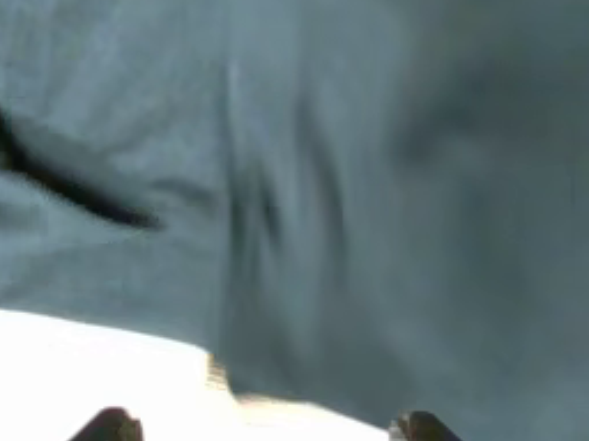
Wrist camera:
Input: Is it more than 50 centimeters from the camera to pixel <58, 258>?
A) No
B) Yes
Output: A
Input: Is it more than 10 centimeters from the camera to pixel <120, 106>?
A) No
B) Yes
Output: B
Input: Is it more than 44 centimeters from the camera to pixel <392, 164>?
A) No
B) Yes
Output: A
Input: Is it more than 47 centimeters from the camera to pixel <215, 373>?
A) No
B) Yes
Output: A
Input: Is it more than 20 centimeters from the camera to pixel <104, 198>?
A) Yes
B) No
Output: A
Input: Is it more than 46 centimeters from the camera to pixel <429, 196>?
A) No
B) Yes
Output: A
